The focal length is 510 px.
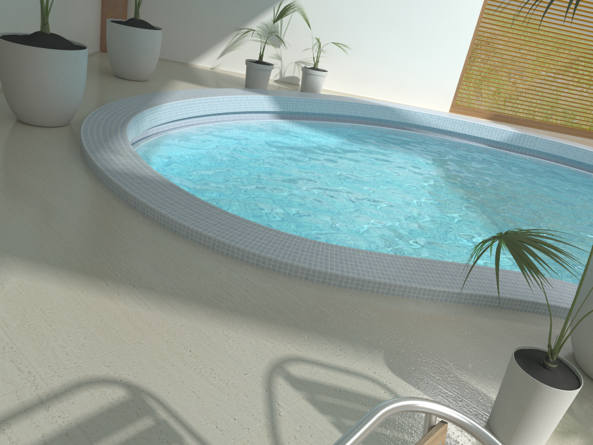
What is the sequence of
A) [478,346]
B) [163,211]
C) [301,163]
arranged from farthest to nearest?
1. [301,163]
2. [163,211]
3. [478,346]

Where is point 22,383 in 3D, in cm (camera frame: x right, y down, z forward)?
(-94, 55, 176)

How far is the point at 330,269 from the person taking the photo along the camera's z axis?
108 inches

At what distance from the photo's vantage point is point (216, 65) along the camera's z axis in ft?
27.1

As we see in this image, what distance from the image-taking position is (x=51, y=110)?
4.08 metres

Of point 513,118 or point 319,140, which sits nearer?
point 319,140

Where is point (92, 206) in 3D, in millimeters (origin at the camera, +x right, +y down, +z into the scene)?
(-1214, -95, 3064)

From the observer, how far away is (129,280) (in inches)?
95.9

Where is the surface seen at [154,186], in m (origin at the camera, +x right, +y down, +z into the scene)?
(-0.92, -0.23, 3.31)

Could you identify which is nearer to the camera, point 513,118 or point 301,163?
point 301,163

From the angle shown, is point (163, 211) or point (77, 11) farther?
point (77, 11)

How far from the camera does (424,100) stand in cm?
866

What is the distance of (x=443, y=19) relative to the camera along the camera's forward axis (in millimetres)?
8131

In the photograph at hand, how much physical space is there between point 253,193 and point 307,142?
6.71 ft

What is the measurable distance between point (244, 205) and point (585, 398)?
106 inches

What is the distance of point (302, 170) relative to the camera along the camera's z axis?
17.4ft

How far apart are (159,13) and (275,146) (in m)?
3.62

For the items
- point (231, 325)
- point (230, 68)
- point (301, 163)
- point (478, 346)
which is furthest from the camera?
point (230, 68)

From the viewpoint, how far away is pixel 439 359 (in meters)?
2.34

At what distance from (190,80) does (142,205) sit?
14.7 ft

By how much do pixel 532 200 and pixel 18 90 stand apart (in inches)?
208

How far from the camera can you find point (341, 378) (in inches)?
82.6

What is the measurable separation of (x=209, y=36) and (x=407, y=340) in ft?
22.6
